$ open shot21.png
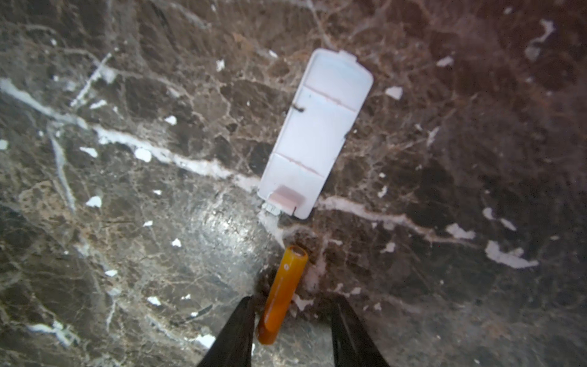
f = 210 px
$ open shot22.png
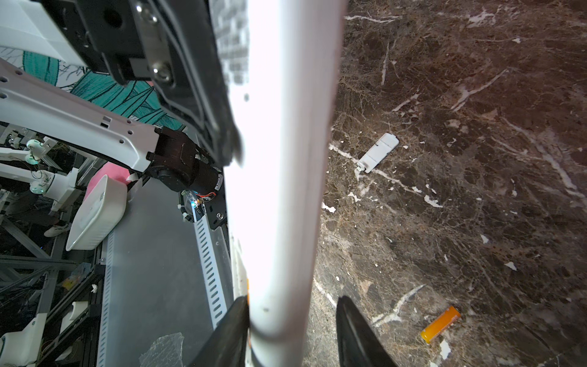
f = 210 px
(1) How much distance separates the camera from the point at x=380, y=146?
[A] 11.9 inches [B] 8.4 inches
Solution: A
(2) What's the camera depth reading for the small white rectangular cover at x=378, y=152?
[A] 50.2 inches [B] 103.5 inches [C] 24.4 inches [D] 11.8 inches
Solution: D
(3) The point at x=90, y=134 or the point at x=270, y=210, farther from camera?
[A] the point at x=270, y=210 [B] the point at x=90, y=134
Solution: B
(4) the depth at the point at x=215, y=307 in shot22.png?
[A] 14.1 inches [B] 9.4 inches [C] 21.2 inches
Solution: A
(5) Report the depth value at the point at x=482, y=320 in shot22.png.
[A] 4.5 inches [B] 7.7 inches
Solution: B
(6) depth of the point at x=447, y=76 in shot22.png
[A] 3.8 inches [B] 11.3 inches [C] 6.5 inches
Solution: B
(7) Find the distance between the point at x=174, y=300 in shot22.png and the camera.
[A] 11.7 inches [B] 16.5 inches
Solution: B
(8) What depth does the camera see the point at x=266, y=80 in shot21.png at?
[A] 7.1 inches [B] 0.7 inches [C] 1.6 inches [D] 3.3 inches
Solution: D
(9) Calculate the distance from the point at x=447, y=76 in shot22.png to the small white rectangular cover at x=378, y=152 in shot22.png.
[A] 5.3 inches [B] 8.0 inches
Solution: A
